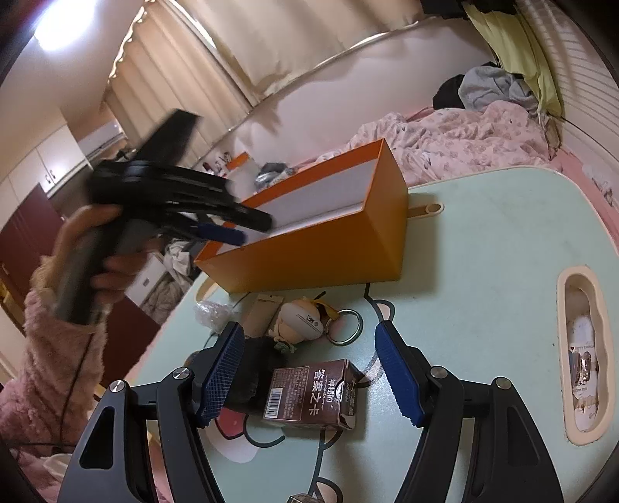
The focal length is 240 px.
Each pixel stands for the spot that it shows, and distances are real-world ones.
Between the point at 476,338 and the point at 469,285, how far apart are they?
4.0 centimetres

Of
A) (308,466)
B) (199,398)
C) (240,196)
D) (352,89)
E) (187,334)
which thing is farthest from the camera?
(240,196)

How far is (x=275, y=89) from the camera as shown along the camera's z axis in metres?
1.260

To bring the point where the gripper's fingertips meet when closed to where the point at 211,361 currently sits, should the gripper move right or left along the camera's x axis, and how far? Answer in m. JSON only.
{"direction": "left", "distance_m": 0.039}

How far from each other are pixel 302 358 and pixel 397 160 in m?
0.716

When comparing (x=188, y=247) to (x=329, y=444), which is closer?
(x=329, y=444)

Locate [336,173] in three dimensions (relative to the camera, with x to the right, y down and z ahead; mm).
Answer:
(31, -104, 262)

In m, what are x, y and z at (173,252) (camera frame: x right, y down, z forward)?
(-1.149, -0.091, 1.784)

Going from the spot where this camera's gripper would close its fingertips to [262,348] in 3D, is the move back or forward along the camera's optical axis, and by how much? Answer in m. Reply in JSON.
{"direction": "forward", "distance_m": 0.032}

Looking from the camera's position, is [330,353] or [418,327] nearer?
[418,327]

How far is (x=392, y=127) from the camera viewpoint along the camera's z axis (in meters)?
0.885

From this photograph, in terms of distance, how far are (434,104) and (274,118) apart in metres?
1.053

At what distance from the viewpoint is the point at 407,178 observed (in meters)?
0.629

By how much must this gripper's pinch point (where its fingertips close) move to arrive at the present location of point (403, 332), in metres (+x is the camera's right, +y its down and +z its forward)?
(0.059, 0.008, 0.011)

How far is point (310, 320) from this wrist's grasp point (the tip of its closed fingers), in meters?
0.038

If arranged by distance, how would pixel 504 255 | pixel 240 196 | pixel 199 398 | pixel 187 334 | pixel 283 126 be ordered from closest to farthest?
pixel 199 398
pixel 504 255
pixel 187 334
pixel 283 126
pixel 240 196

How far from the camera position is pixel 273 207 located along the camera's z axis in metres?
0.339

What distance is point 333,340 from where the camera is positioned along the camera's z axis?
0.551ft

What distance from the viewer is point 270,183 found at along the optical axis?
5.419 ft

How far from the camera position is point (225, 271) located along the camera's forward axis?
0.264 metres

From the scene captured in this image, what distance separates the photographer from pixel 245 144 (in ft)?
5.479

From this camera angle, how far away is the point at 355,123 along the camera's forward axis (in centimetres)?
128.7

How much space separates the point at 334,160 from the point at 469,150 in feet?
1.833

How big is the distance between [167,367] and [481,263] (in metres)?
0.383

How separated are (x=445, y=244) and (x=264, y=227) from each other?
0.528ft

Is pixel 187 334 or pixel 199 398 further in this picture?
pixel 187 334

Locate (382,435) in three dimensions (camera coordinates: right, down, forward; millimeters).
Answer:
(39, 92, 98)
